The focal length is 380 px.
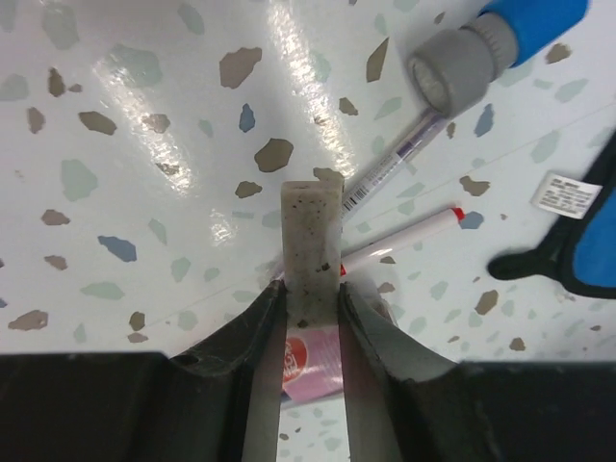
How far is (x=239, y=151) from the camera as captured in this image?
17.1cm

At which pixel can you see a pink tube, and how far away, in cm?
(314, 370), 19.8 cm

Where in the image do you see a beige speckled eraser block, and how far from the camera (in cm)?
(311,226), 12.7 cm

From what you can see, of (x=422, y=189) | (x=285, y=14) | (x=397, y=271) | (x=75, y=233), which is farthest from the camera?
(x=397, y=271)

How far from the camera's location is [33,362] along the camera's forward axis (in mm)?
34

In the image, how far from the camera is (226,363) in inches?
2.66

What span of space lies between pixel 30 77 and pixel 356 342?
15.4cm

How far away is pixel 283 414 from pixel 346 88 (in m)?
0.227

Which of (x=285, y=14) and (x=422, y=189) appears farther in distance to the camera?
(x=422, y=189)

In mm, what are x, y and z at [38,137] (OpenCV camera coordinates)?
(-113, -40, 152)

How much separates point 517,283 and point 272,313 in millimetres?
208

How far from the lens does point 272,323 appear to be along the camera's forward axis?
0.096 metres

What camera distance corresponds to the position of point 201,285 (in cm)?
20.4

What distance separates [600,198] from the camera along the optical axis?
21.7cm

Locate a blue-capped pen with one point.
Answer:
[392, 166]

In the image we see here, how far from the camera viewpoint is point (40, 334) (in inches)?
7.90

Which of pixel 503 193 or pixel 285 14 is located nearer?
pixel 285 14

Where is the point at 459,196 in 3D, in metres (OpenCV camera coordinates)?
(0.078, -0.022, 0.206)

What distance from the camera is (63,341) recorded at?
0.206m

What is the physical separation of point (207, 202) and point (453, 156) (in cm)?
12.5
